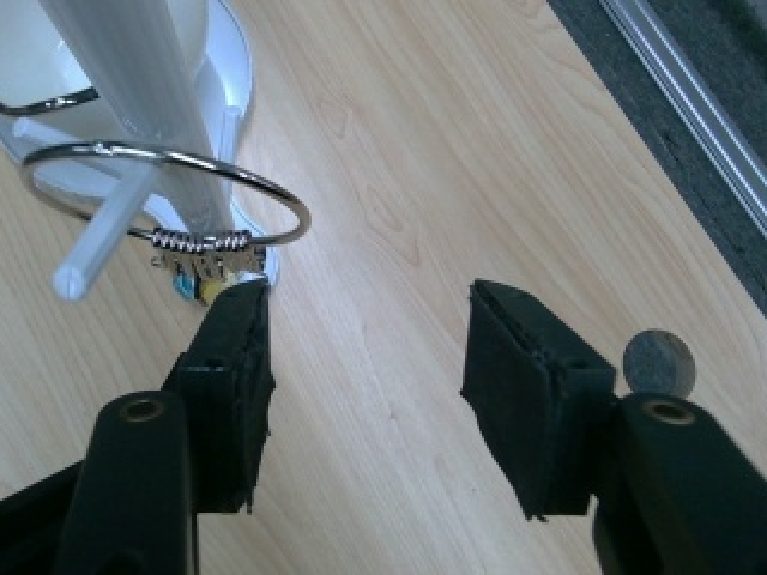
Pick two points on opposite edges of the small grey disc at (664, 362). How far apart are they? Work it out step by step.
Actual size ≈ 5.0 cm
Edge pixels: (623, 358), (695, 366)
Apparent size = √((695 - 623)² + (366 - 358)²) = 72 px
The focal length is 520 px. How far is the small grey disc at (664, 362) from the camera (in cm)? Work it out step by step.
Distance = focal length × actual size / apparent size = 520 × 5.0 / 72 = 36.1 cm
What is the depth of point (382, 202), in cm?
34.0
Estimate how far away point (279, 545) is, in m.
0.297
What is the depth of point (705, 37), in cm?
111.4
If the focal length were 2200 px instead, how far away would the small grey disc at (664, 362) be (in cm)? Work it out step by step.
Distance = focal length × actual size / apparent size = 2200 × 5.0 / 72 = 152.8 cm
